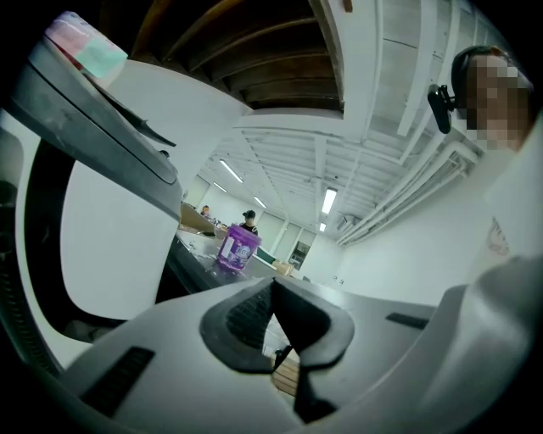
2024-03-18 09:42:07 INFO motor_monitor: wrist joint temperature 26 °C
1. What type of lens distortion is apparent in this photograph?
Wide-angle, fisheye-style distortion
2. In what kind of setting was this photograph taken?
It was taken indoors, in a room with white walls and a ceiling with exposed beams.
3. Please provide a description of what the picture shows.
The picture shows a wide-angle indoor view past a light-coloured gripper with dark tips, with a purple container in the middle distance, people in the background and a person with a blurred face wearing a head-mounted device at the upper right.
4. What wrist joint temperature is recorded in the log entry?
The recorded wrist joint temperature is 26 °C.
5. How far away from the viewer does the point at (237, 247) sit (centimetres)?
50 centimeters
